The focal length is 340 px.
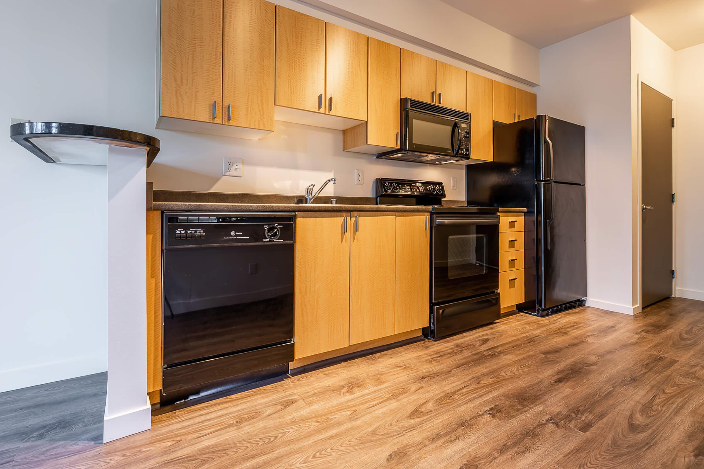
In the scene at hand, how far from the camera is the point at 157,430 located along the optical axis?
141 centimetres

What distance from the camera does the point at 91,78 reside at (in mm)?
1880

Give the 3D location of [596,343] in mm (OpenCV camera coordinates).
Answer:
(1707, 764, 2402)

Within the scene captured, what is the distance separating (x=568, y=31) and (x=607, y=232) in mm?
2032

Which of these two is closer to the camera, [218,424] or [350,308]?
[218,424]

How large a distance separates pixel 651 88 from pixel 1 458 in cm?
520

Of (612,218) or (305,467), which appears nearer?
(305,467)

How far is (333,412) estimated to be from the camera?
1542mm

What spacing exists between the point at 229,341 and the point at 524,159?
2879 mm

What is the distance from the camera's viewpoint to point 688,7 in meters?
2.96

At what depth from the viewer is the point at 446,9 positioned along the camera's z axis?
9.91ft

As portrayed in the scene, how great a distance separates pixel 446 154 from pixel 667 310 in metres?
2.63

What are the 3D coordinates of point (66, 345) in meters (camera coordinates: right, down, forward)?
(-1.54, 0.60, 1.85)

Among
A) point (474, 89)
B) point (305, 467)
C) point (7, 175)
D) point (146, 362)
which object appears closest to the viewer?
point (305, 467)

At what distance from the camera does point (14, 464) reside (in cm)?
119

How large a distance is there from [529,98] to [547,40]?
0.59 metres

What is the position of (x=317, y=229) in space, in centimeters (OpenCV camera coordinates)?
(-19, -3, 194)

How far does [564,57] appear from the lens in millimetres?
3621

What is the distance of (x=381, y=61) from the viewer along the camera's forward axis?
2529mm

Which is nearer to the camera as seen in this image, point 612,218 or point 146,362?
point 146,362

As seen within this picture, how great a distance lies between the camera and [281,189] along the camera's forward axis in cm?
244

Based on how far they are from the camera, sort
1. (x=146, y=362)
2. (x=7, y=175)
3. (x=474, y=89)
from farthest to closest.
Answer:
(x=474, y=89) > (x=7, y=175) > (x=146, y=362)

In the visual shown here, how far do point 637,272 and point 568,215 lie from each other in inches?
31.3
